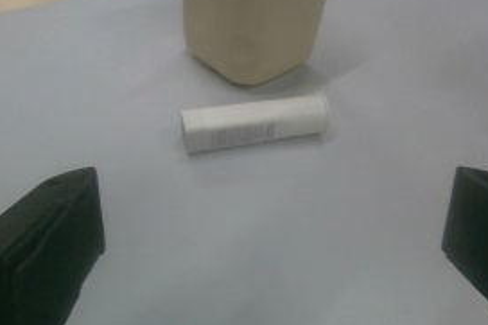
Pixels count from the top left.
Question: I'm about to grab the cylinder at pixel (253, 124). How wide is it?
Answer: 2.3 cm

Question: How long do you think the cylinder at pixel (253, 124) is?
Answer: 8.8 cm

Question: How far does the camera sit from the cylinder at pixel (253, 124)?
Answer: 22.5 cm

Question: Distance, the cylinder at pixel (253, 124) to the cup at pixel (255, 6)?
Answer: 7.0 cm

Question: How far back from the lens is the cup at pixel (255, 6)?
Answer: 22.8 cm

